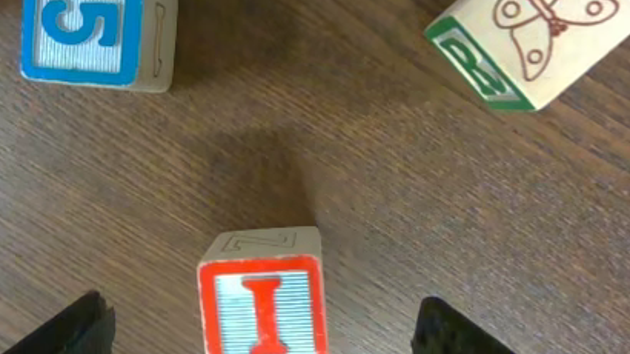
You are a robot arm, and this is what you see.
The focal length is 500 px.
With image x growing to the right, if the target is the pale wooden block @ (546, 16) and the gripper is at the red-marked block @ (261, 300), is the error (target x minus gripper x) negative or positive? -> positive
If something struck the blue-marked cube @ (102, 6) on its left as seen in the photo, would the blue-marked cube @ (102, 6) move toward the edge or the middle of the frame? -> the middle
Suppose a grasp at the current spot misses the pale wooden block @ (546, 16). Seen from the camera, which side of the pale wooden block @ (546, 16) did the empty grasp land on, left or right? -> left
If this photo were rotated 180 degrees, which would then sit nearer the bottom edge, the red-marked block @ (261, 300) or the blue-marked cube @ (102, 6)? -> the blue-marked cube
